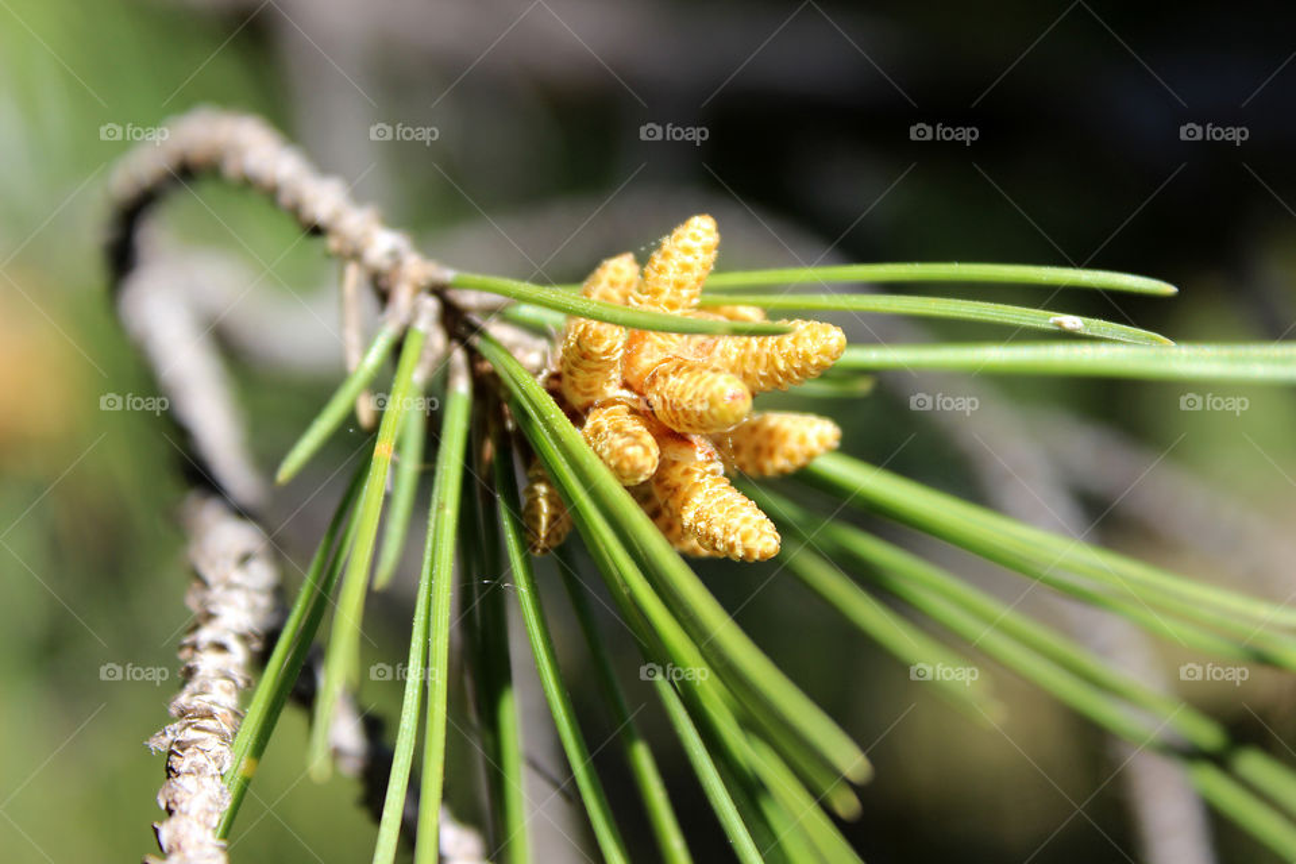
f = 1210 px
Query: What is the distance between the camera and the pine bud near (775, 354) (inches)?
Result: 3.7 in
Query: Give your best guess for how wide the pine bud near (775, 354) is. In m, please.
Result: 0.005 m
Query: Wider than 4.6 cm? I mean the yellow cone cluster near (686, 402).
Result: no
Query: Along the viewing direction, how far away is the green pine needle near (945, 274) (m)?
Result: 0.096 m
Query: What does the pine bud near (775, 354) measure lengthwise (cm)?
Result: 1.2 cm
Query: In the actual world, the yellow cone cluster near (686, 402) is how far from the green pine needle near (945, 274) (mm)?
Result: 23 mm
